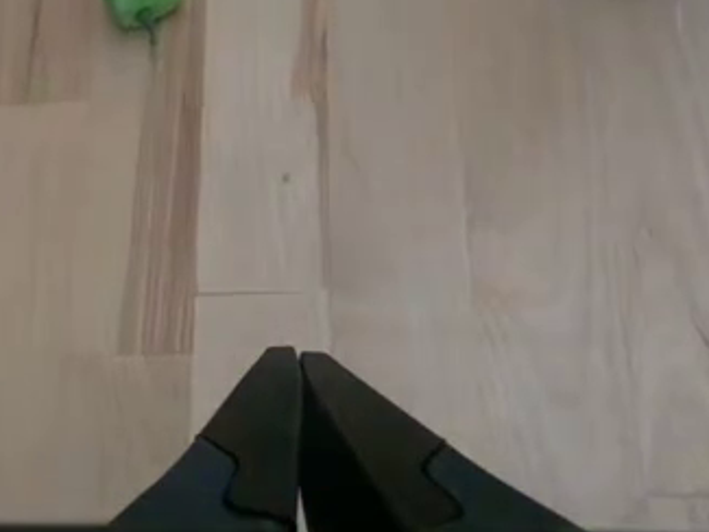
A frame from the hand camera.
[request] What's the depth of the surface at (271, 301) in this frame? (in centimetres) Answer in JSON.
[reply] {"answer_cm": 25}
[request] What's the depth of the surface at (203, 33) in this frame? (in centimetres) Answer in JSON.
[reply] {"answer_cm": 27}
[request] Work out how far the surface at (284, 216) is from the camera's viewpoint. (in centimetres) Answer in JSON.
[reply] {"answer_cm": 25}
[request] What's the straight distance from the surface at (1, 227) over to the surface at (284, 216)? (in centimetres) Answer in JSON.
[reply] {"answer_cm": 11}
[request] Depth reading at the surface at (1, 227)? (in centimetres) Answer in JSON.
[reply] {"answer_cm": 25}
[request] Camera distance of the surface at (107, 280)? (in centimetres) Answer in JSON.
[reply] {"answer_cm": 25}
